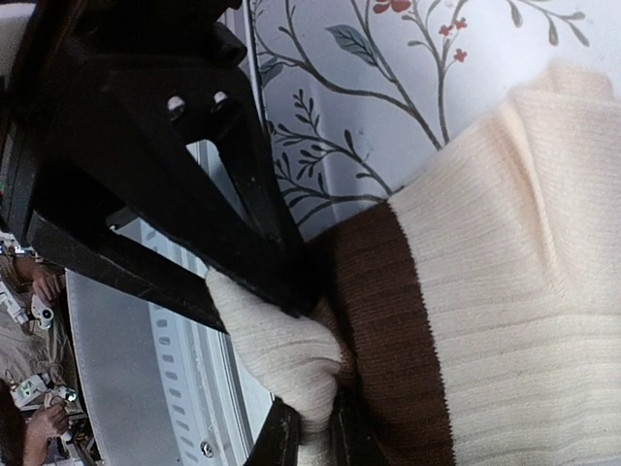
Based on the wrist camera, what up or down move of the end effector aligns it with the socks located at 505,243? Measure in inches.
=> up by 2.3 in
How far is the socks located at 505,243 displaced sideways from the gripper fingers? Measure in inches.
=> right by 1.5 in
